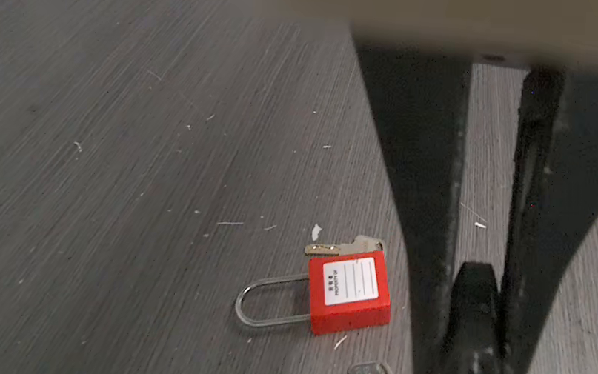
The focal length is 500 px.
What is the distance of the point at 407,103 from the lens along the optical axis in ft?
0.257

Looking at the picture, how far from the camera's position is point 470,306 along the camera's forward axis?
9.5cm

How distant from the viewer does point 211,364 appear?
301 millimetres

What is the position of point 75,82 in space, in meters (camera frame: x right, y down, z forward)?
(-0.172, -0.082, 0.491)

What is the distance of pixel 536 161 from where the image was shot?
0.077 meters

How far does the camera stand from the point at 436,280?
0.290 feet

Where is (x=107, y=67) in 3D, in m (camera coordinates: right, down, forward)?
(-0.153, -0.097, 0.505)

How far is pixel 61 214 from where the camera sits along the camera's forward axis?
1.280 feet

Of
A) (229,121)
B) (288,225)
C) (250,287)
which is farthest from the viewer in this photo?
(229,121)

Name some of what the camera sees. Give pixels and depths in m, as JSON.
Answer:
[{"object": "bench", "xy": [40, 218], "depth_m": 0.389}]

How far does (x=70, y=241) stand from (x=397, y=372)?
0.724ft

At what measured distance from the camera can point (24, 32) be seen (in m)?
0.549

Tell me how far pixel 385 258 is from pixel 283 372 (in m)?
0.091

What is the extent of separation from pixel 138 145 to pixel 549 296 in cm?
38.3

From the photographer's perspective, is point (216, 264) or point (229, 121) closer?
point (216, 264)

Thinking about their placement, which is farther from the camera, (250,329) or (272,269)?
(272,269)

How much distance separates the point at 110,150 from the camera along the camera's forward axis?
429 mm

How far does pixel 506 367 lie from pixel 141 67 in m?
0.461
